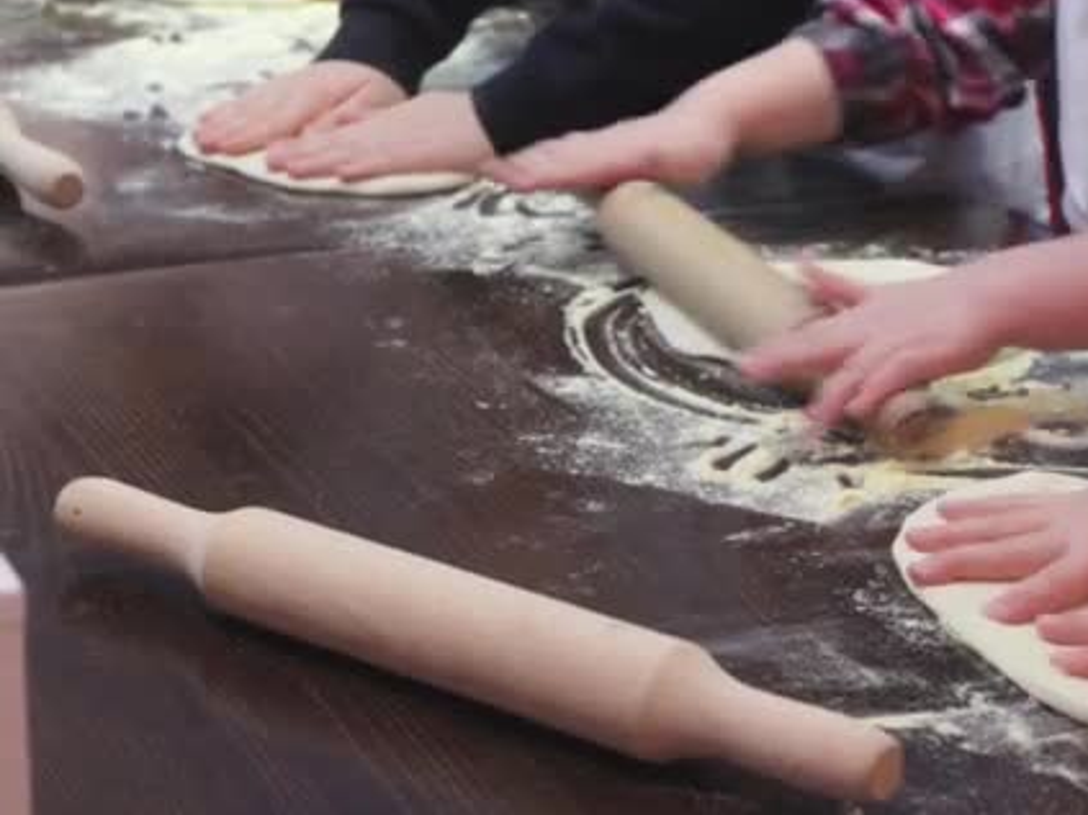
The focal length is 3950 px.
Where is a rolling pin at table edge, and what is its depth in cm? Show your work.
Pixel: (487, 641)
Opposite edges: (63, 502), (896, 780)
Span in the image = √((896 − 63)² + (780 − 502)²) = 878 px
Physical span ≈ 37.0 cm
Distance from the camera = focal length × physical span ÷ span in the image = 3950 × 37.0 ÷ 878 = 166.5 cm
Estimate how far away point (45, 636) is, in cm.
175.7
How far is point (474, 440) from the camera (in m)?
1.994
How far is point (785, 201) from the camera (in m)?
2.487
